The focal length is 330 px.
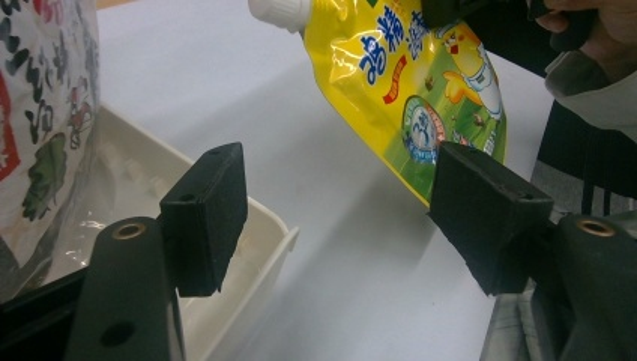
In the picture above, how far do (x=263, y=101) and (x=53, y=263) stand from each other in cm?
22.8

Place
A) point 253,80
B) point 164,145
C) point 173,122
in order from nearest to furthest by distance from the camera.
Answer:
point 164,145
point 173,122
point 253,80

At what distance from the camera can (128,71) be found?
12.67 inches

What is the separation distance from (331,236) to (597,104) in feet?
0.825

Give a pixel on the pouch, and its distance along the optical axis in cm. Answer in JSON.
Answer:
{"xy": [406, 83], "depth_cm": 19.4}

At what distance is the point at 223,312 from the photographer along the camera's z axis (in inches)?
7.56

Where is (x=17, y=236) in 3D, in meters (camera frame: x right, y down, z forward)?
(-0.108, 0.020, 0.116)

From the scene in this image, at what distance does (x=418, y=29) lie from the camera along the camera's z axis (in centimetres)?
20.3

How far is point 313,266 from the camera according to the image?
225 mm

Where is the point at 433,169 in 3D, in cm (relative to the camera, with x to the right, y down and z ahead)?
(6.9, -0.7, 19.7)

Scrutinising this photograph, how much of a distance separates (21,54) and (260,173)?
176 millimetres

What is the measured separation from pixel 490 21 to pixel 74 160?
622mm

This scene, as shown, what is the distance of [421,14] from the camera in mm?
206

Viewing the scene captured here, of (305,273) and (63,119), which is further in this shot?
(305,273)

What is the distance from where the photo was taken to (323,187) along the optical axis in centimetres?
27.3

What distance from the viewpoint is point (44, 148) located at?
0.123 metres

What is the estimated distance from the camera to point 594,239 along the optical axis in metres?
0.065

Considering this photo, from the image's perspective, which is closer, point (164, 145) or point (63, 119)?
point (63, 119)
